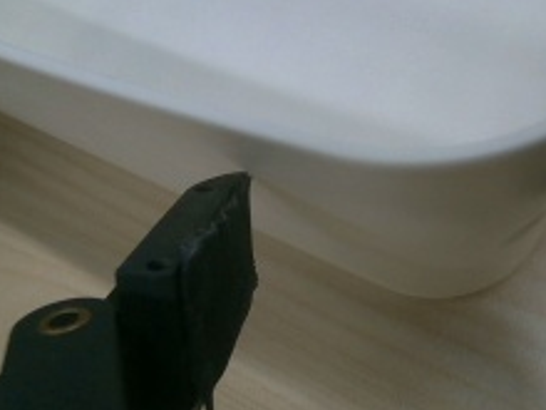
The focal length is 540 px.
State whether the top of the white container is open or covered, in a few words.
Open at the top
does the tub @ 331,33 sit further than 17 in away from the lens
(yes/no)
No
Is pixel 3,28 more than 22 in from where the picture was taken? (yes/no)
No
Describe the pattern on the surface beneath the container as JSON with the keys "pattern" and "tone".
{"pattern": "wood grain", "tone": "light"}
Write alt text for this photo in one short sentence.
A black gripper finger beside a white plastic container on a light wooden surface.
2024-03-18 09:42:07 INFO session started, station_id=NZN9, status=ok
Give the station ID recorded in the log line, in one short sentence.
The station ID is NZN9.
